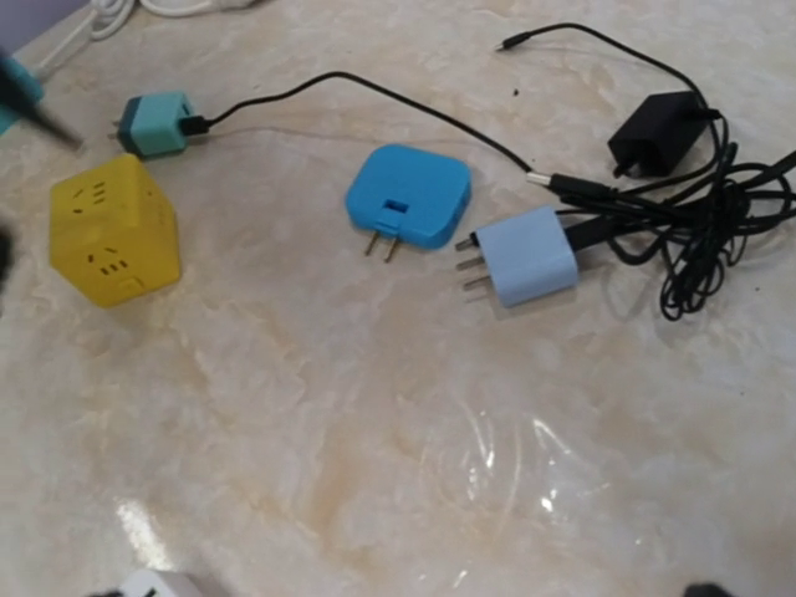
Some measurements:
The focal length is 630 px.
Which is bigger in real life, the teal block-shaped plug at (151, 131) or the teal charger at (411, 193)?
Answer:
teal charger
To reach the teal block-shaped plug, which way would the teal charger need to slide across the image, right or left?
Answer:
left
